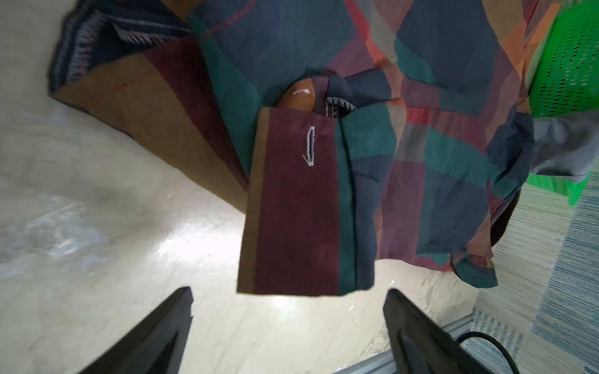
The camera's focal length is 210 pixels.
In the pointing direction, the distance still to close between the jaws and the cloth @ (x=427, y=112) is 14 centimetres.
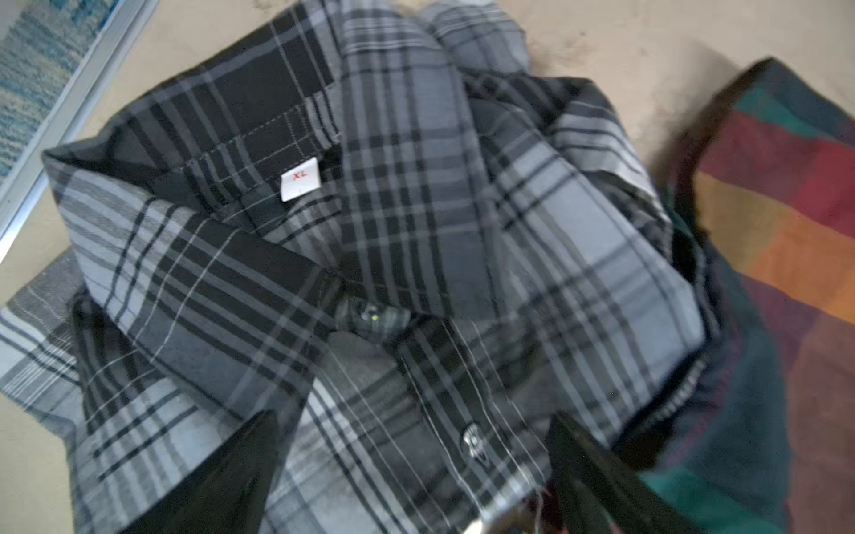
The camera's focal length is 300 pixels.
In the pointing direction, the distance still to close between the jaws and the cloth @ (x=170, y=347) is 4 centimetres.
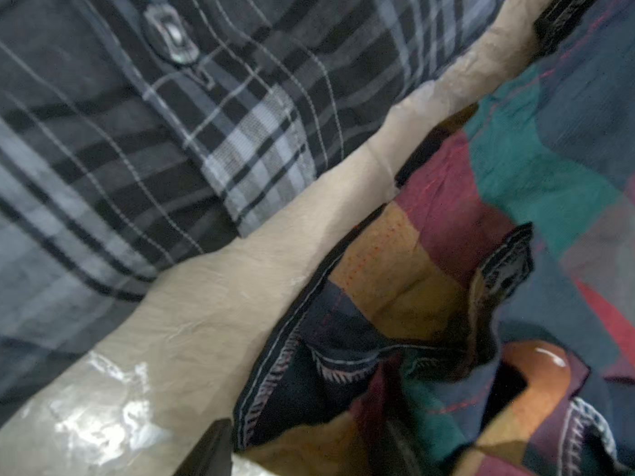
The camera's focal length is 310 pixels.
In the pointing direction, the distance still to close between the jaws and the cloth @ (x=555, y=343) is 3 centimetres.
